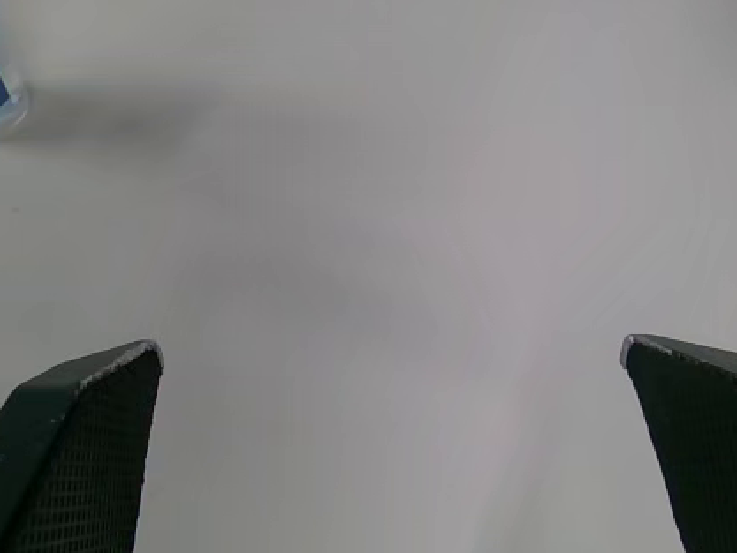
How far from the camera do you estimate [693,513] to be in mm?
86

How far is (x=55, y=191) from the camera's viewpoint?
23.9 centimetres

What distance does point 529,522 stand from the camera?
0.601 ft

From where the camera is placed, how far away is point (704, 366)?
0.277 feet

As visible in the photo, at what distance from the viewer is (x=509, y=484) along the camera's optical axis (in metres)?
0.19

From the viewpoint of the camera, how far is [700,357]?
88 millimetres

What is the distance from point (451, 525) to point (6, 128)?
207 mm

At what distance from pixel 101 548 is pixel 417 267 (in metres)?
0.16

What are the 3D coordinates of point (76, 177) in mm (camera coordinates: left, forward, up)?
(104, 242, 35)

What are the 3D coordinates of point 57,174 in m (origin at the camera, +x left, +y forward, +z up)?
(0.111, 0.243, 0.037)

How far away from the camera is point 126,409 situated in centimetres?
8.5

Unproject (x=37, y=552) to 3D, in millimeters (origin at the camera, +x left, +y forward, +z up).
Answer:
(29, 59, -25)

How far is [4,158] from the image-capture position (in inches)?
9.68

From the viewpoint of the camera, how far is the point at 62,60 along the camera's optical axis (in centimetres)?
27.2
